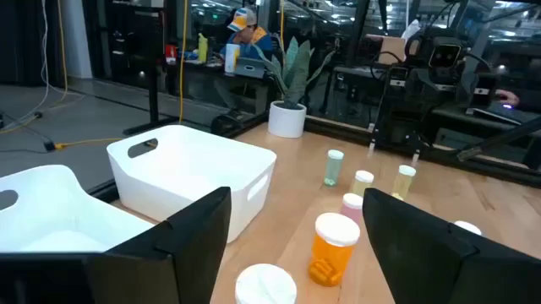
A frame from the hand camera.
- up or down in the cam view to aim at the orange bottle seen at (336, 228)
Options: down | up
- down
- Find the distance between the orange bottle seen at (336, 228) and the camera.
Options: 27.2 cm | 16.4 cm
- 27.2 cm
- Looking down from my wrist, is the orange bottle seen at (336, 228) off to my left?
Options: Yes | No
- No
